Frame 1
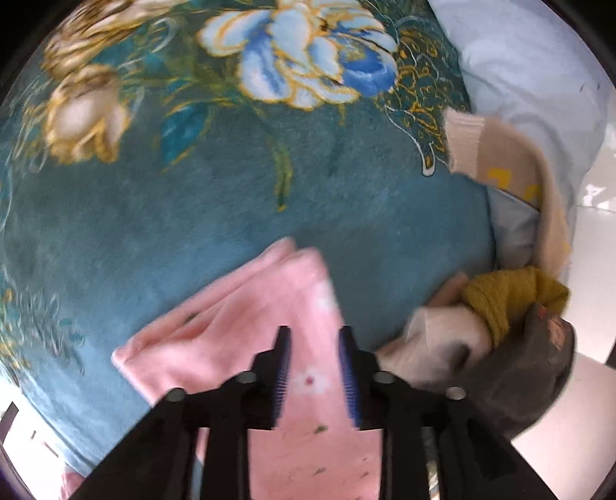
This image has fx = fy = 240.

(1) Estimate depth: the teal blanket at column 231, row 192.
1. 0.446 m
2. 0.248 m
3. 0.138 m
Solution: 3
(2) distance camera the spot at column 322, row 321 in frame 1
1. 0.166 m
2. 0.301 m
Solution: 1
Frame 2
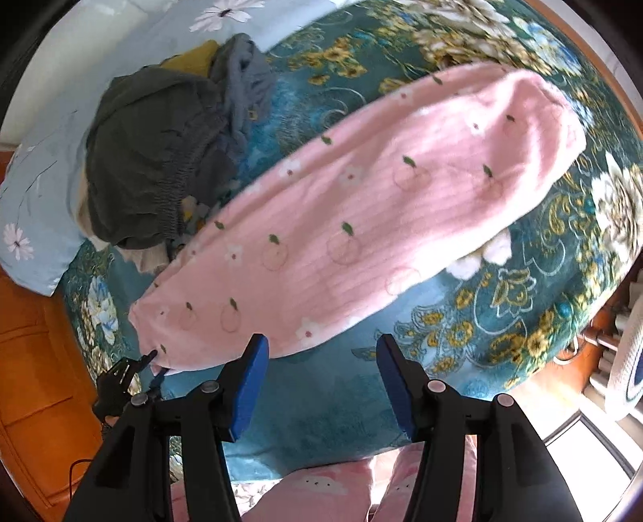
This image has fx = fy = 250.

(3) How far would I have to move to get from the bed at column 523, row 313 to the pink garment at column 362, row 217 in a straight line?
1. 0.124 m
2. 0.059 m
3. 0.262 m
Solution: 3
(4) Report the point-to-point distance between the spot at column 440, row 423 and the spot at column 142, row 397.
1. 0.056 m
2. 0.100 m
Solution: 2
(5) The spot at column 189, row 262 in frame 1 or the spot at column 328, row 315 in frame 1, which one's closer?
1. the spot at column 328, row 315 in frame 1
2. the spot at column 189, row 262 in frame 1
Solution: 2
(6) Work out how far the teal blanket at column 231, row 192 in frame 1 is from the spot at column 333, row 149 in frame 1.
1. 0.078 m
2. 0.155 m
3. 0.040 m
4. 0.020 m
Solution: 1
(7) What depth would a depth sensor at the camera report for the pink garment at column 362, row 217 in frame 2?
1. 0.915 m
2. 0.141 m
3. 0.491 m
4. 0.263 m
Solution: 4
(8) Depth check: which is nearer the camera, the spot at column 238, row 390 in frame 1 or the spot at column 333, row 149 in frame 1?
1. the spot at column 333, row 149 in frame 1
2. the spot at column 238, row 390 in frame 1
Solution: 2
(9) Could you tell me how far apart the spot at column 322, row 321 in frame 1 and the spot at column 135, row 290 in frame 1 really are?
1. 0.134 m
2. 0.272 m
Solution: 1
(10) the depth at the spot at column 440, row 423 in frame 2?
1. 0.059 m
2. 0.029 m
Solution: 1
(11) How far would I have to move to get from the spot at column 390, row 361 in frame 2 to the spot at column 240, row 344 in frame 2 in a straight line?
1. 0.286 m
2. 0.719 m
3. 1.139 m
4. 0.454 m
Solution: 1
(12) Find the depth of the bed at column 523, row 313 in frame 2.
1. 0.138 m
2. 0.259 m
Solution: 2
